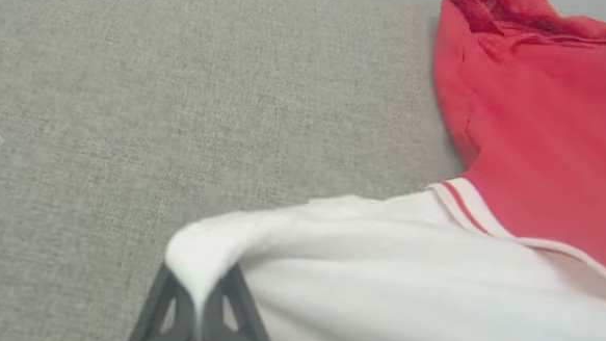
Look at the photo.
Query: What depth does the camera see point (11, 212) at (cm)?
Result: 15.9 cm.
Query: Tell me how far it is between point (73, 254) and point (424, 159). (in cm)
Result: 15.5 cm.
Query: Which is farther away in this picture, point (424, 159) or point (121, 313)?
Result: Point (424, 159).
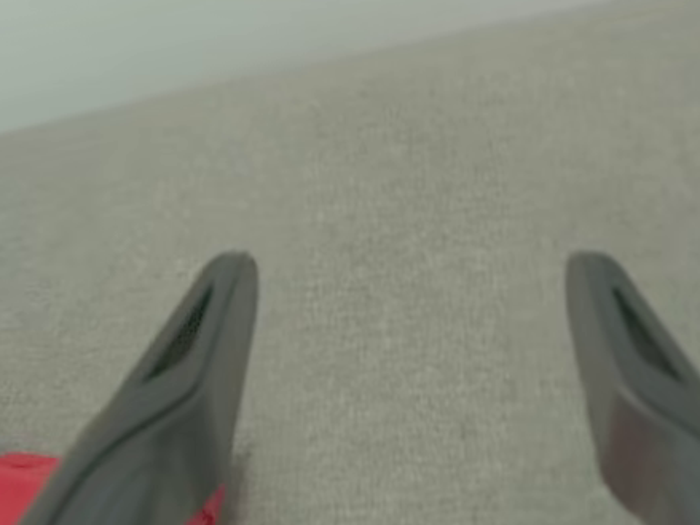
Query: What depth does the camera see point (437, 516) at (cm)?
Result: 23.1 cm.
Query: Tell me how far it is between point (520, 125) and point (437, 516). (in cm)
Result: 19.5 cm.
Query: Which is farther away in this picture, point (493, 457) or point (50, 359)?
Result: Point (50, 359).
